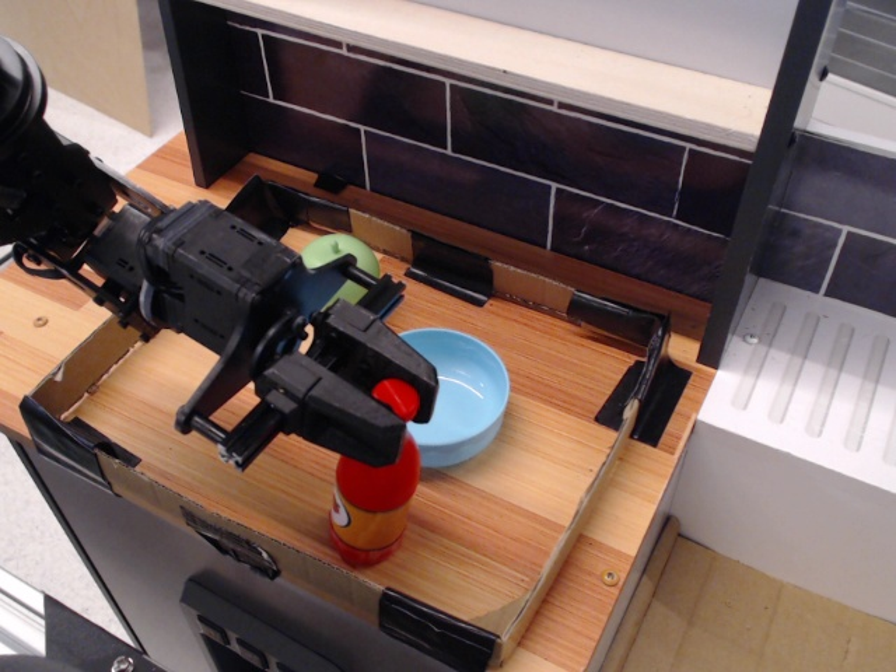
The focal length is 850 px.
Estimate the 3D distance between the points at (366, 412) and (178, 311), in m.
0.09
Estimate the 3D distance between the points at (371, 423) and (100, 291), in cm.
12.4
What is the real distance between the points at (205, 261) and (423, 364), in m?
0.08
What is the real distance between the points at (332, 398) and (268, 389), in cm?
2.6
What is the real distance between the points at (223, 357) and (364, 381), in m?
0.06
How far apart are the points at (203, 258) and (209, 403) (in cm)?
5.1
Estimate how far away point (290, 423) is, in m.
0.30
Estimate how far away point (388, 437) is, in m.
0.29
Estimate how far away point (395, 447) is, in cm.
29.6
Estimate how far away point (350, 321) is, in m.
0.31
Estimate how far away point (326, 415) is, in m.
0.31
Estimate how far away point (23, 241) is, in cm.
31.1
